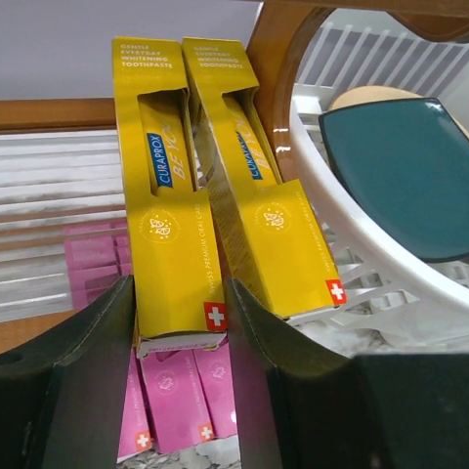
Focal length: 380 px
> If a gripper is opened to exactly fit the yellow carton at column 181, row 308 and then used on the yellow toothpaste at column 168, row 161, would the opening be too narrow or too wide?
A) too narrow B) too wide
B
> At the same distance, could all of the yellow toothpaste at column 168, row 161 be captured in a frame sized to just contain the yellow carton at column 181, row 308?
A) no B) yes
B
